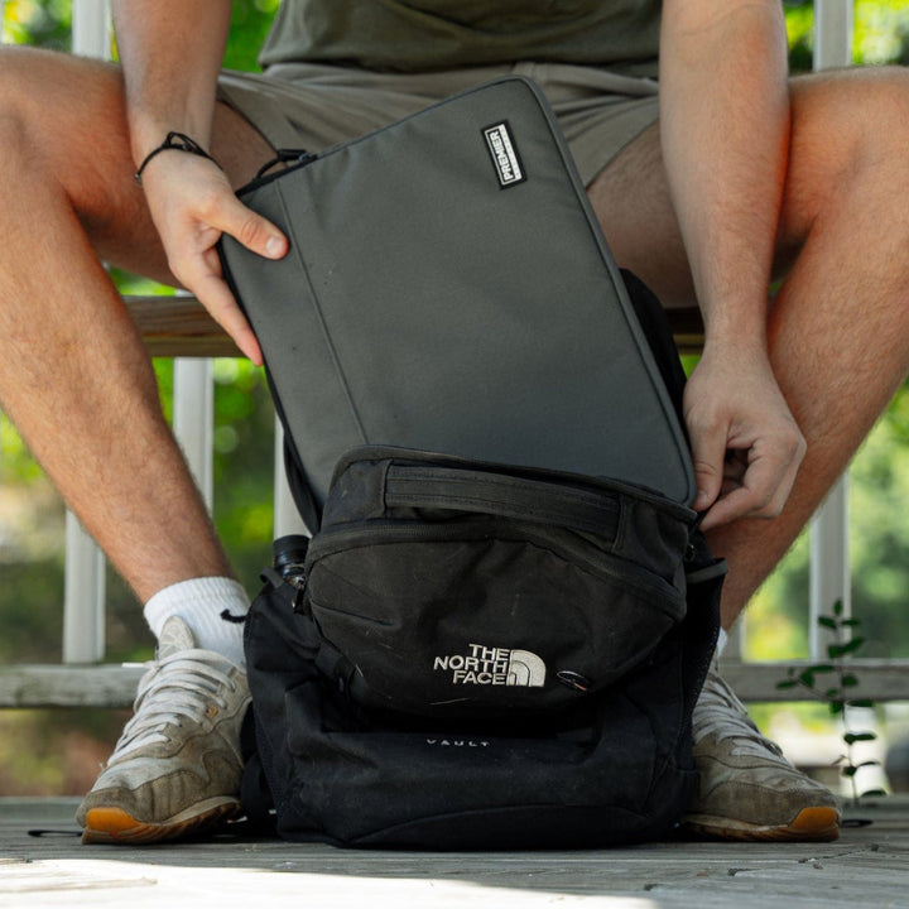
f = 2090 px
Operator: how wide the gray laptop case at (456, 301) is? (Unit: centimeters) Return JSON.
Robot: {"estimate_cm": 30.3}
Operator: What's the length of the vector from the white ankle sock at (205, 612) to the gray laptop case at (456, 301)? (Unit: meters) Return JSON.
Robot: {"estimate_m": 0.287}
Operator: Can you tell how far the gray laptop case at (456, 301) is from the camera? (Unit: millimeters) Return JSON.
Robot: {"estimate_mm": 1430}
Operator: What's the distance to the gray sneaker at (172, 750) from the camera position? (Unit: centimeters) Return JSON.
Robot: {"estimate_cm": 135.0}
